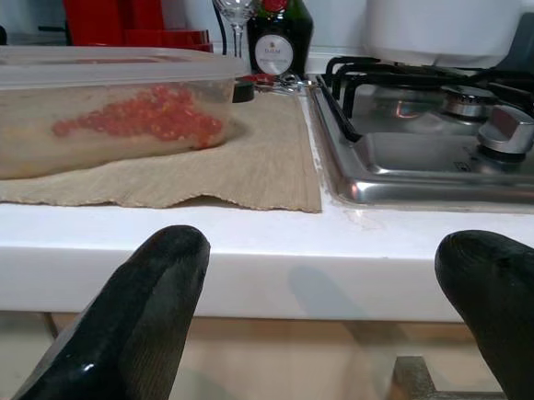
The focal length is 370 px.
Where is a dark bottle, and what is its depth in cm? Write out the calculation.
Pixel: (281, 28)
Edge pixels: (248, 38), (310, 38)
Size in pixels = 310 - 248 = 62 px
True size: about 9.3 cm
Distance = focal length * true size / size in pixels = 370 * 9.3 / 62 = 55.5 cm
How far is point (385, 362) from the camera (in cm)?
20.4
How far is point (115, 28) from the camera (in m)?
0.438
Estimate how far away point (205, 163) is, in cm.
23.6
